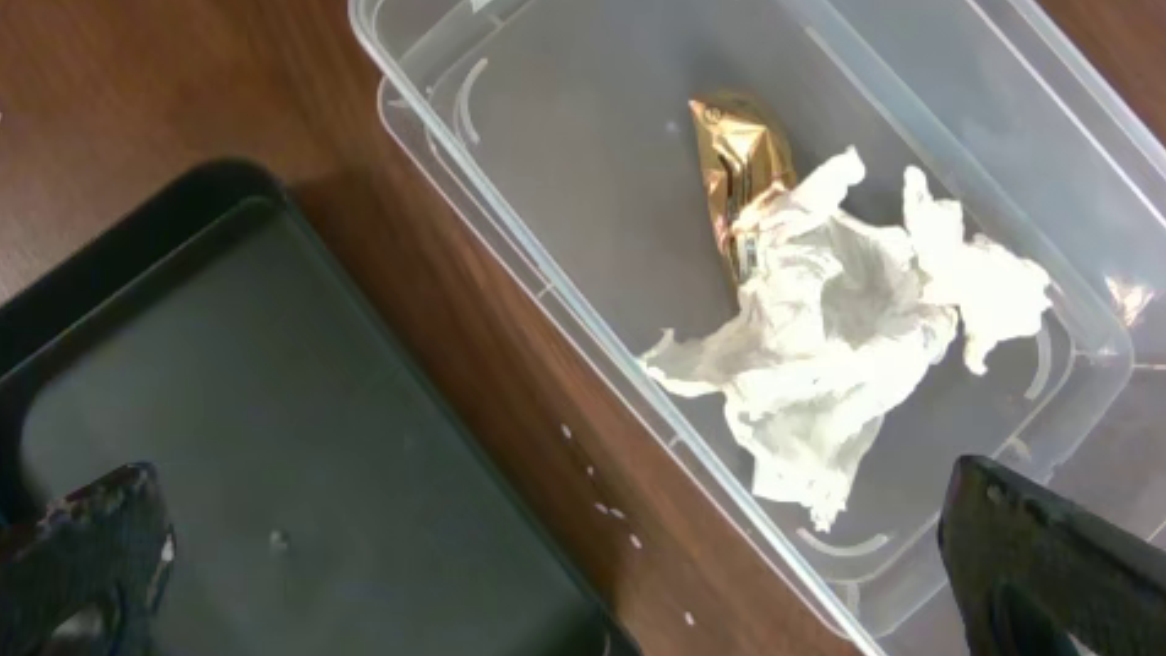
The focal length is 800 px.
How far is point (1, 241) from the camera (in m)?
0.339
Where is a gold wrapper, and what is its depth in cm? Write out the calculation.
Position in the image: (743, 148)
Endpoints: (705, 193), (794, 174)
Apparent size = sqrt((794 - 705)**2 + (193 - 174)**2) = 91 px
Real size ~ 4.0 cm
Distance from the camera = focal length * real size / apparent size = 800 * 4.0 / 91 = 35.2 cm
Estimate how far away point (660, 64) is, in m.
0.367
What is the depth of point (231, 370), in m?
0.336
